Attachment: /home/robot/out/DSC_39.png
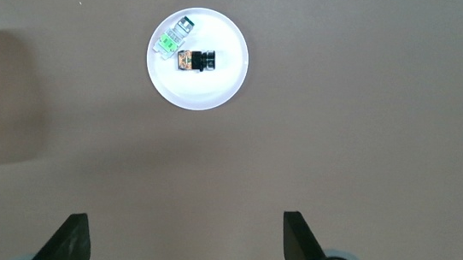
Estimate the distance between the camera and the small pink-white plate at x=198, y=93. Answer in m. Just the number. 0.625
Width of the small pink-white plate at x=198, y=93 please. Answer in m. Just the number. 0.185
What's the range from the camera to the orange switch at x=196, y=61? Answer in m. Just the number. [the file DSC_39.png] 0.591
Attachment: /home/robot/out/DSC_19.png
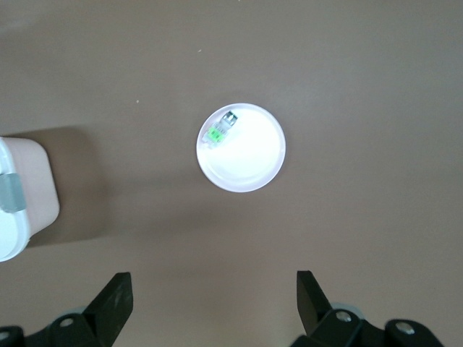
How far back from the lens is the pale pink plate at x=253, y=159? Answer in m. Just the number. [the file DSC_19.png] 0.601
